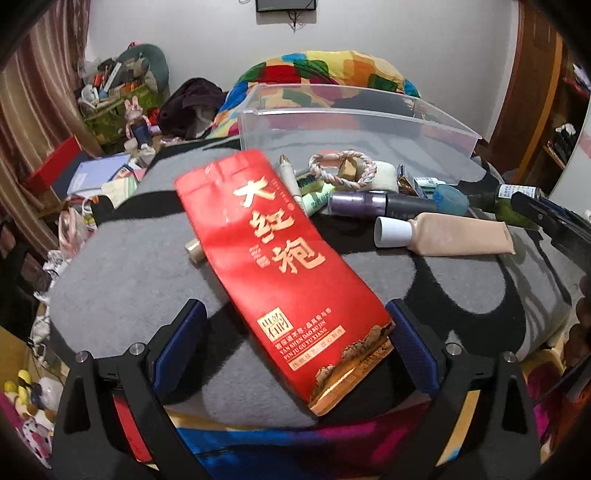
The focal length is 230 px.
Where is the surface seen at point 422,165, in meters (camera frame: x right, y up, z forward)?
(0.133, 0.077, 0.203)

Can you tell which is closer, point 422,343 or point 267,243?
point 422,343

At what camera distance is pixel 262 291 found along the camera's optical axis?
0.307 ft

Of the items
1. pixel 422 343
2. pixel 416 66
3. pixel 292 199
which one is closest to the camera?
pixel 422 343

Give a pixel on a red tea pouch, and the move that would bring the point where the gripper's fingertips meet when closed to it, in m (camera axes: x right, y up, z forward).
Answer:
[280,266], offset (-0.007, 0.022, -0.030)

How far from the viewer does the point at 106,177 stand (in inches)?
21.38

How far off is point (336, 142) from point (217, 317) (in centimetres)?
16.7

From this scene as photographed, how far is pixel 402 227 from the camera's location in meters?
0.144

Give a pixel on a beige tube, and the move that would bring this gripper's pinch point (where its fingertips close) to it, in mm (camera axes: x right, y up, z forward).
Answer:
[443,236], offset (111, 36, 15)

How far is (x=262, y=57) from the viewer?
1265mm

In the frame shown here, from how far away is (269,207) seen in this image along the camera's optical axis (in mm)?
112

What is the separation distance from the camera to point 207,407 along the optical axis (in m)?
0.085

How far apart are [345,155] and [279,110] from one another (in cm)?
6.5

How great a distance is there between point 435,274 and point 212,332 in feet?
0.492

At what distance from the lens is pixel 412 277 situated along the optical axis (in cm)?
13.8

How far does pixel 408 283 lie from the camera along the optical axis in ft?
0.441

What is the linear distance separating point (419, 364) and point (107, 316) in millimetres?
181

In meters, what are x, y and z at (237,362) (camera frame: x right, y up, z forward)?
(-0.030, -0.064, 0.103)
